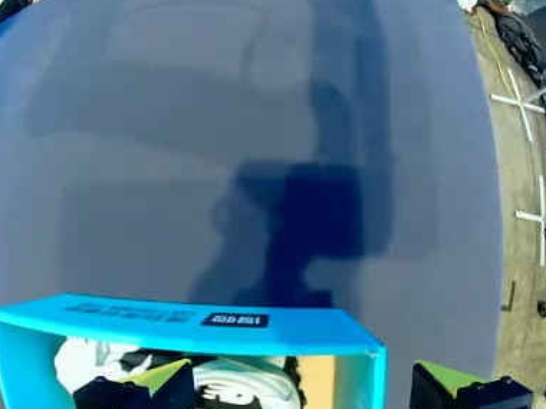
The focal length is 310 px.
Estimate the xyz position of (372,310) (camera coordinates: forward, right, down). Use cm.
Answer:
(31.8, 11.3, 12.0)

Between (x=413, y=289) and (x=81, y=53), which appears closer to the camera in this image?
(x=413, y=289)

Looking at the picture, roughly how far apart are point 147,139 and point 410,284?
367 mm

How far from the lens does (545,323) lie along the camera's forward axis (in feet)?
3.256

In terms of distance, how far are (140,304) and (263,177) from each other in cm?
19.9

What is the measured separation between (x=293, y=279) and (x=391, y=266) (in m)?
0.115

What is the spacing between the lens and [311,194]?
0.342m

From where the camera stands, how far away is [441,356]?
0.305 meters

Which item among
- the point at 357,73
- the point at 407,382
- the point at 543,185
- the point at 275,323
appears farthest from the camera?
the point at 543,185

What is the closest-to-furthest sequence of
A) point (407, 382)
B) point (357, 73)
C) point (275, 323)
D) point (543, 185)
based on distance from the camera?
point (275, 323), point (407, 382), point (357, 73), point (543, 185)

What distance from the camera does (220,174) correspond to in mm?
347

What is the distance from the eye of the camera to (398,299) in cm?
31.9

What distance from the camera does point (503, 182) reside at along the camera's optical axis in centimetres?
111.7

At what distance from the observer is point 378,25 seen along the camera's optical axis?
385mm

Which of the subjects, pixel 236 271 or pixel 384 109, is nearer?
pixel 236 271

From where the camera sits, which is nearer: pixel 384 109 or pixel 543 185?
pixel 384 109

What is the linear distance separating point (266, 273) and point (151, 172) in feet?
0.604

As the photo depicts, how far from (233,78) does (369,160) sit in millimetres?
201

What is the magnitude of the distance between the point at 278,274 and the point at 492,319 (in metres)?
0.299

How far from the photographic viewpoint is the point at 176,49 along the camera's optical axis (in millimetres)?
381

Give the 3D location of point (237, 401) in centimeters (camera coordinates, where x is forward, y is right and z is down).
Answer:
(25.7, -4.0, 19.4)

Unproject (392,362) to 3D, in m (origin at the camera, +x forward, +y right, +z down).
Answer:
(0.307, 0.142, 0.186)

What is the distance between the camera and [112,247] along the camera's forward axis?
1.102 ft
